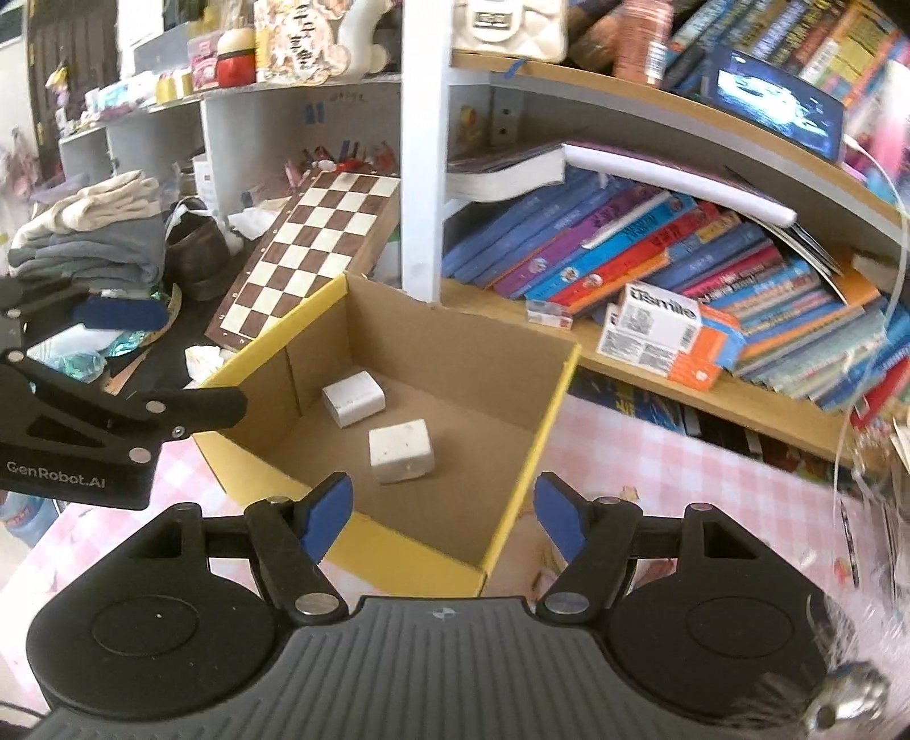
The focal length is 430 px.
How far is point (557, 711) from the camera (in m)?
0.036
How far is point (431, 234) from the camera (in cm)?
41.5
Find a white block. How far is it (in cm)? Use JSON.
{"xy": [399, 451], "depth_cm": 35.0}
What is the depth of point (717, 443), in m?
0.502
